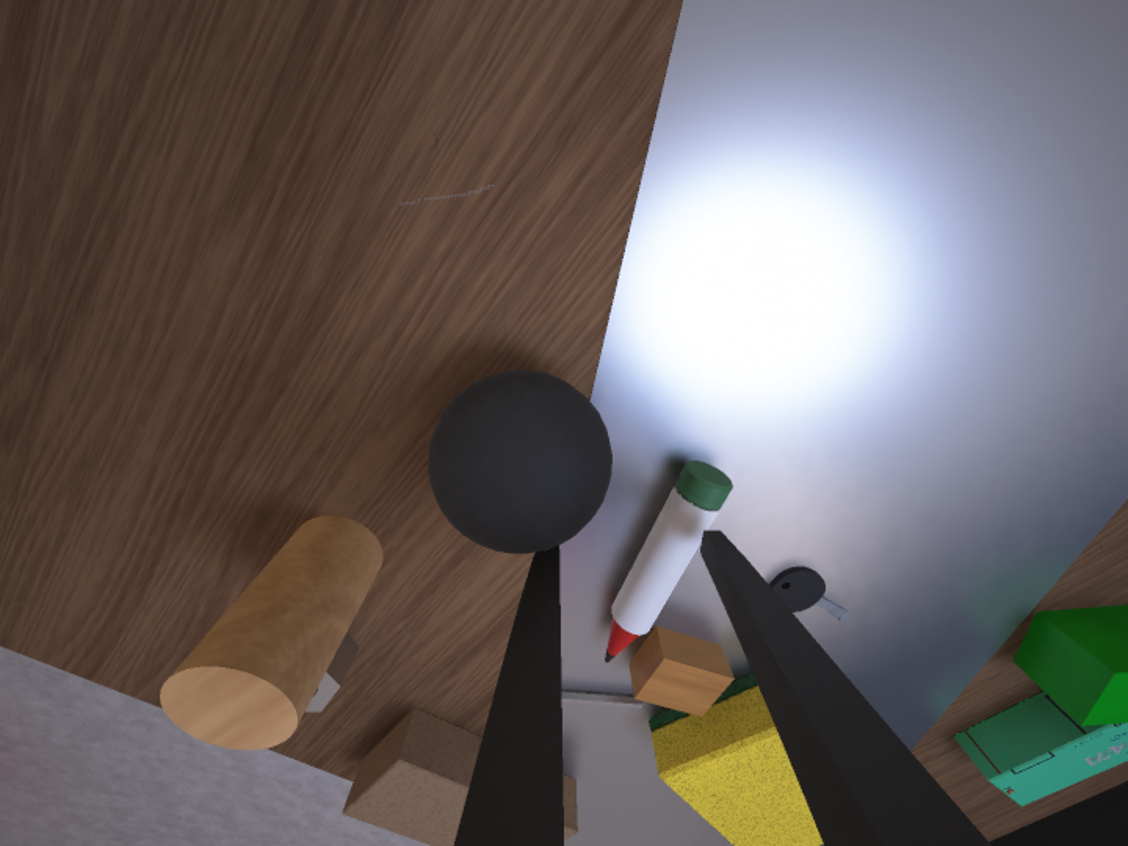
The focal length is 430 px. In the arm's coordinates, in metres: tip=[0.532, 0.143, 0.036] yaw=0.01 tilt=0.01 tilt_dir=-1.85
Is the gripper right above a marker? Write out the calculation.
Marker: pixel (666, 552)
Where the gripper would land: (621, 499)
Offset right in the image ~ 0.016 m
Offset up in the image ~ -0.012 m
Image right, in the arm's axes = (cos(yaw), sin(yaw)) = (cos(0.01), sin(0.01)) = (1.000, 0.010)
Image up, in the arm's axes = (-sin(yaw), cos(yaw)) = (-0.010, 1.000)
Move = offset right * image right + offset up * image up = 0.016 * (1.000, 0.010) + (-0.012) * (-0.010, 1.000) = (0.016, -0.012) m
Target = tip + move = (0.532, 0.143) + (0.016, -0.012) = (0.548, 0.131) m
Length of the move = sqrt(0.016**2 + (-0.012)**2) = 0.02000 m
Lined up (within 0.02 m)? 0.02000 >= 0.02, so no
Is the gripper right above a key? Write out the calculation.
Key: pixel (806, 591)
Where the gripper would land: (621, 499)
Offset right in the image ~ 0.088 m
Offset up in the image ~ -0.047 m
Image right, in the arm's axes = (cos(yaw), sin(yaw)) = (cos(0.01), sin(0.01)) = (1.000, 0.010)
Image up, in the arm's axes = (-sin(yaw), cos(yaw)) = (-0.010, 1.000)
Move = offset right * image right + offset up * image up = 0.088 * (1.000, 0.010) + (-0.047) * (-0.010, 1.000) = (0.088, -0.046) m
Target = tip + move = (0.532, 0.143) + (0.088, -0.046) = (0.620, 0.097) m
Length of the move = sqrt(0.088**2 + (-0.046)**2) = 0.099 m
Lined up (within 0.02 m)? 0.099 >= 0.02, so no
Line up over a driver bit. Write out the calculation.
Driver bit: pixel (600, 697)
Where the gripper would land: (621, 499)
Offset right in the image ~ -0.002 m
Offset up in the image ~ -0.120 m
Image right, in the arm's axes = (cos(yaw), sin(yaw)) = (cos(0.01), sin(0.01)) = (1.000, 0.010)
Image up, in the arm's axes = (-sin(yaw), cos(yaw)) = (-0.010, 1.000)
Move = offset right * image right + offset up * image up = -0.002 * (1.000, 0.010) + (-0.120) * (-0.010, 1.000) = (-0.001, -0.120) m
Target = tip + move = (0.532, 0.143) + (-0.001, -0.120) = (0.531, 0.023) m
Length of the move = sqrt((-0.001)**2 + (-0.120)**2) = 0.120 m
Lined up before the move (within 0.02 m)? 0.120 >= 0.02, so no
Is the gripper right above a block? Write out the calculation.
Block: pixel (679, 671)
Where the gripper would land: (621, 499)
Offset right in the image ~ 0.030 m
Offset up in the image ~ -0.080 m
Image right, in the arm's axes = (cos(yaw), sin(yaw)) = (cos(0.01), sin(0.01)) = (1.000, 0.010)
Image up, in the arm's axes = (-sin(yaw), cos(yaw)) = (-0.010, 1.000)
Move = offset right * image right + offset up * image up = 0.030 * (1.000, 0.010) + (-0.080) * (-0.010, 1.000) = (0.031, -0.080) m
Target = tip + move = (0.532, 0.143) + (0.031, -0.080) = (0.563, 0.063) m
Length of the move = sqrt(0.031**2 + (-0.080)**2) = 0.086 m
Lined up (within 0.02 m)? 0.086 >= 0.02, so no
